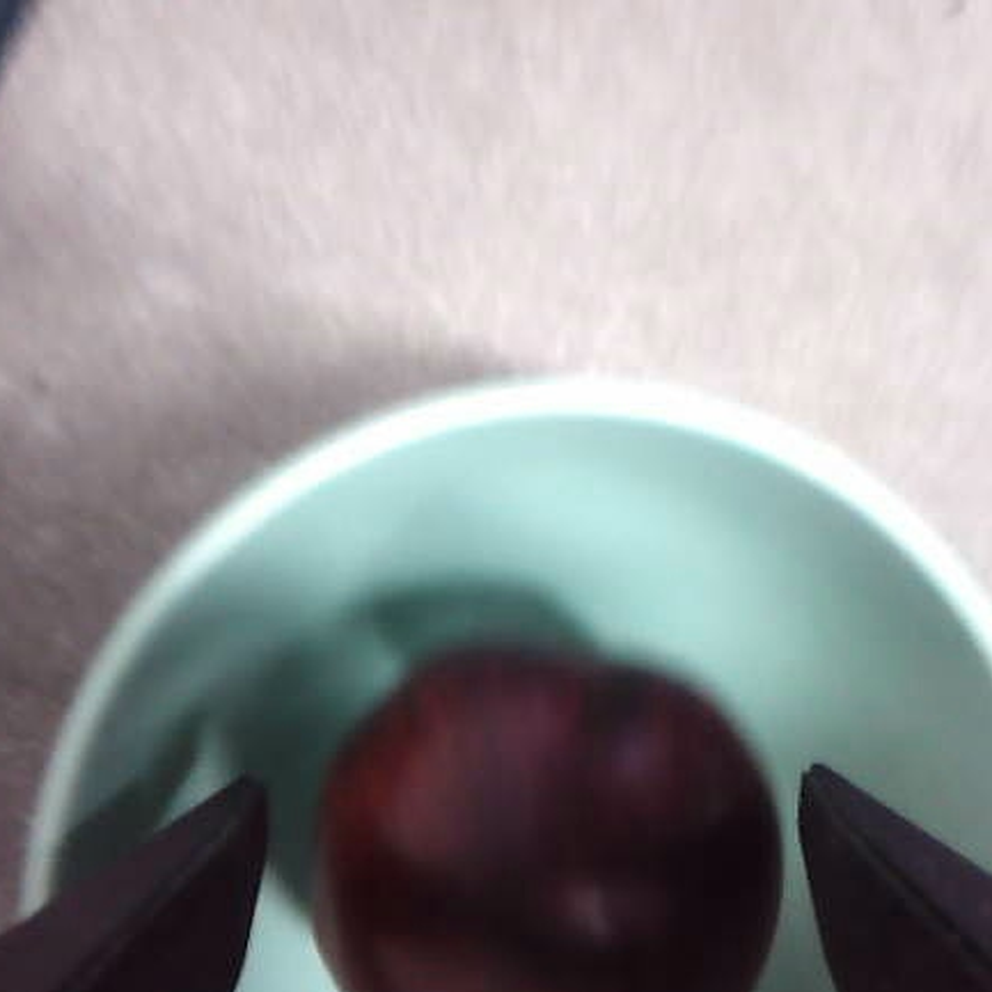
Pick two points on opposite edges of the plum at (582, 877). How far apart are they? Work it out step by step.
Actual size ≈ 5.7 cm
Endpoints: (319, 864), (779, 888)
Apparent size = √((779 − 319)² + (888 − 864)²) = 461 px
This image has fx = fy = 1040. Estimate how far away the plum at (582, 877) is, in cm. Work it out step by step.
Distance from the camera = focal length × actual size ÷ apparent size = 1040 × 5.7 ÷ 461 = 12.9 cm
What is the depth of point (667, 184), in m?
0.190
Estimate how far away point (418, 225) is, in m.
0.183
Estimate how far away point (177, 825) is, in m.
0.107
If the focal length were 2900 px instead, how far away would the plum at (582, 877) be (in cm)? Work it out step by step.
Distance from the camera = focal length × actual size ÷ apparent size = 2900 × 5.7 ÷ 461 = 35.9 cm
